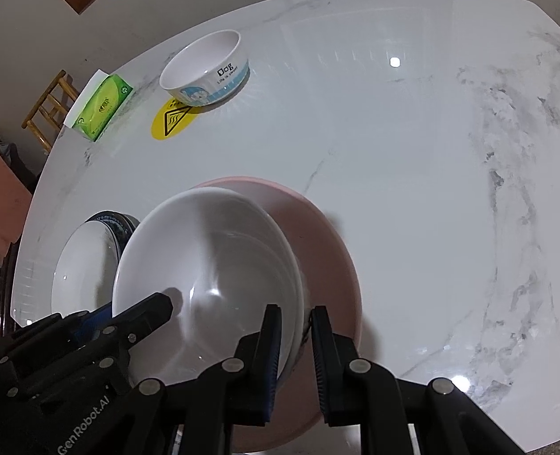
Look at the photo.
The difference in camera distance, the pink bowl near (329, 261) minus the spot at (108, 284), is -6.1 inches.
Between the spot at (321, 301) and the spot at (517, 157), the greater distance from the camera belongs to the spot at (517, 157).
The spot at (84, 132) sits 16.2 inches from the camera.
